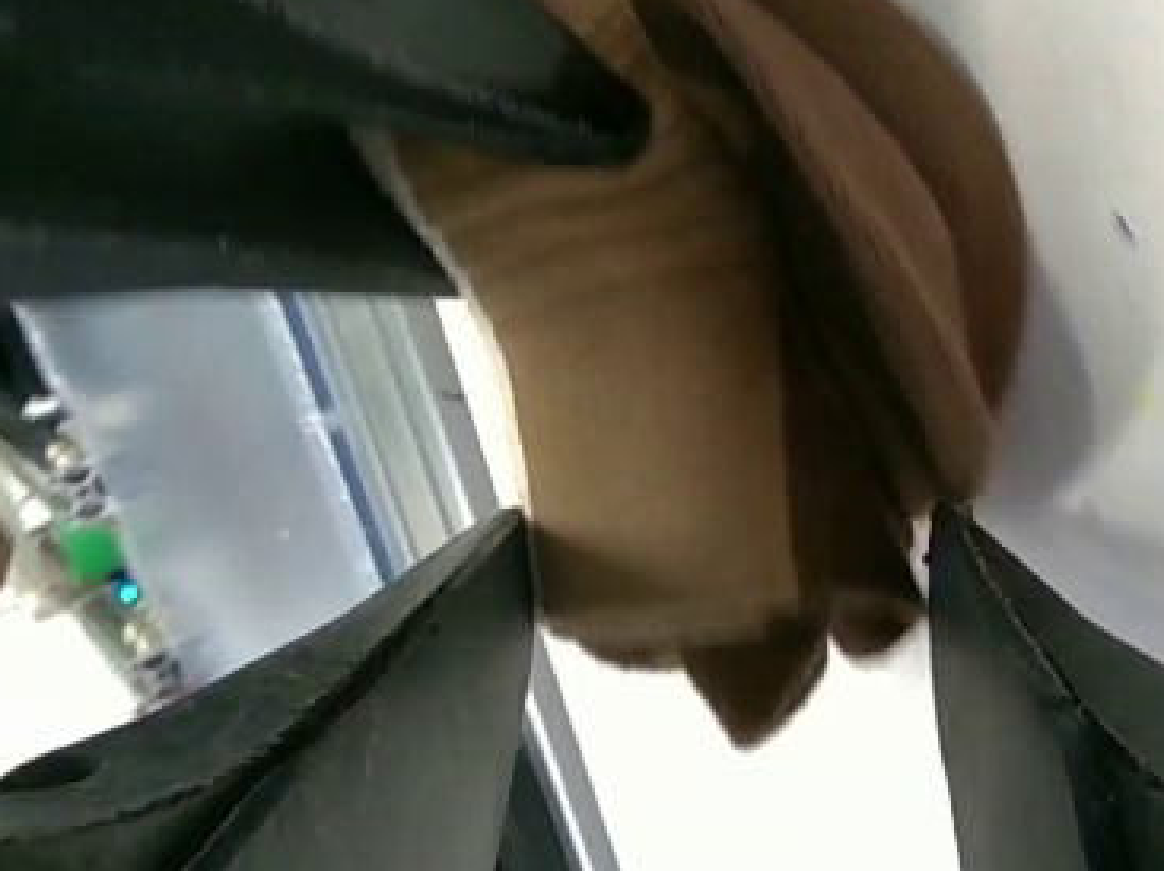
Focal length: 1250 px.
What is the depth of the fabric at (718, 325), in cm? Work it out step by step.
Physical size ≈ 5.9 cm
Edges: (512, 404), (1020, 211)
Apparent size = √((1020 - 512)² + (404 - 211)²) = 543 px
Distance = focal length · physical size / apparent size = 1250 · 5.9 / 543 = 13.6 cm
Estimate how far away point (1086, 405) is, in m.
0.14
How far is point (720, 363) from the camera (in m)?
0.14
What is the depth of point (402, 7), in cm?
12.0
